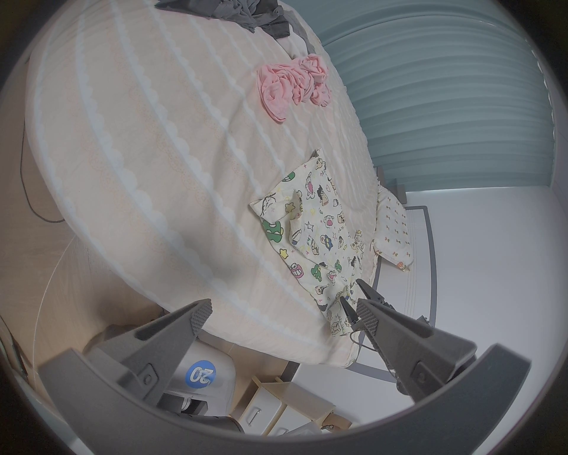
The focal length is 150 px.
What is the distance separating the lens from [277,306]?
10.90 inches

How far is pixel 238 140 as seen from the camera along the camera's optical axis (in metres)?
0.224

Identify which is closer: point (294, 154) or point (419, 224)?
point (294, 154)

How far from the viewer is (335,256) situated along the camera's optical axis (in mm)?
465

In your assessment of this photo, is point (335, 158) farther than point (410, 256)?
No

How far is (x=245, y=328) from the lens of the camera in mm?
228

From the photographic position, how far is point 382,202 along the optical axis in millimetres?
1090

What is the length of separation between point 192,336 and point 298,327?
0.324 meters

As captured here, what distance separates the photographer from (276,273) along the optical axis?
0.905 ft

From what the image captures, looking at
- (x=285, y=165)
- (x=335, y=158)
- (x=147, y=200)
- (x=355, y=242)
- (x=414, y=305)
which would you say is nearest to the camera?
(x=147, y=200)

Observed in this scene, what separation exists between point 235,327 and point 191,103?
0.348 metres

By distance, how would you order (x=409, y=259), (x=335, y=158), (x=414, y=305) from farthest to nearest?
(x=409, y=259) → (x=414, y=305) → (x=335, y=158)

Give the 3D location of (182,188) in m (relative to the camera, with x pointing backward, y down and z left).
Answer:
(-0.164, -0.047, 0.122)

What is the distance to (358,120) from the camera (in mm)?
960

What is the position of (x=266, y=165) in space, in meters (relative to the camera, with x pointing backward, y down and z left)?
(-0.269, -0.114, 0.031)

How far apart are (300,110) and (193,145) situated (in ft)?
1.095

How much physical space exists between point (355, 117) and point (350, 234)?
0.925 metres

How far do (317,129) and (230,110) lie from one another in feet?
1.039

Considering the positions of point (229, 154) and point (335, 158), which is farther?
point (335, 158)

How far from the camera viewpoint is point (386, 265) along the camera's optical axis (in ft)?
3.385

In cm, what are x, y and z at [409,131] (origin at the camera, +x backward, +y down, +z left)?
(-99.3, -87.5, -114.6)

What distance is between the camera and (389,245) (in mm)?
900

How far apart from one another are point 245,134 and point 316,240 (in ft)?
0.930
